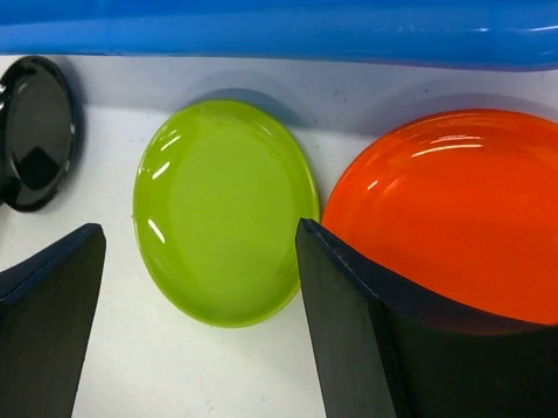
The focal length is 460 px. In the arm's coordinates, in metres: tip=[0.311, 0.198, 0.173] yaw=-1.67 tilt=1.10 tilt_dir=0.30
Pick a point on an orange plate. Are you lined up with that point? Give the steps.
Orange plate: pixel (466, 202)
Going straight down, the gripper lands at: (352, 221)
Offset right in the image ≈ 0.055 m
Offset up in the image ≈ 0.010 m
Image right, in the arm's axes = (cos(yaw), sin(yaw)) = (cos(-1.67), sin(-1.67)) = (-0.099, -0.995)
Image up, in the arm's axes = (-sin(yaw), cos(yaw)) = (0.995, -0.099)
Move = offset right * image right + offset up * image up = 0.055 * (-0.099, -0.995) + 0.010 * (0.995, -0.099) = (0.005, -0.056) m
Target = tip + move = (0.311, 0.198) + (0.005, -0.056) = (0.316, 0.142) m
Distance to move = sqrt(0.005^2 + (-0.056)^2) = 0.056 m
Lined up (within 0.02 m)? 0.056 >= 0.02, so no
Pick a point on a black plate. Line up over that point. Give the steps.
Black plate: pixel (30, 132)
Going straight down, the gripper lands at: (352, 221)
Offset right in the image ≈ -0.324 m
Offset up in the image ≈ 0.086 m
Image right, in the arm's axes = (cos(yaw), sin(yaw)) = (cos(-1.67), sin(-1.67)) = (-0.099, -0.995)
Image up, in the arm's axes = (-sin(yaw), cos(yaw)) = (0.995, -0.099)
Move = offset right * image right + offset up * image up = -0.324 * (-0.099, -0.995) + 0.086 * (0.995, -0.099) = (0.118, 0.314) m
Target = tip + move = (0.311, 0.198) + (0.118, 0.314) = (0.429, 0.512) m
Distance to move = sqrt(0.118^2 + 0.314^2) = 0.335 m
Lined up to begin with (within 0.02 m)? 0.335 >= 0.02, so no
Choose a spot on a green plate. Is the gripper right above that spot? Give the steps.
Green plate: pixel (225, 190)
Going straight down, the gripper lands at: (352, 221)
Offset right in the image ≈ -0.091 m
Offset up in the image ≈ 0.021 m
Image right, in the arm's axes = (cos(yaw), sin(yaw)) = (cos(-1.67), sin(-1.67)) = (-0.099, -0.995)
Image up, in the arm's axes = (-sin(yaw), cos(yaw)) = (0.995, -0.099)
Move = offset right * image right + offset up * image up = -0.091 * (-0.099, -0.995) + 0.021 * (0.995, -0.099) = (0.030, 0.088) m
Target = tip + move = (0.311, 0.198) + (0.030, 0.088) = (0.341, 0.286) m
Distance to move = sqrt(0.030^2 + 0.088^2) = 0.093 m
Lined up (within 0.02 m)? 0.093 >= 0.02, so no
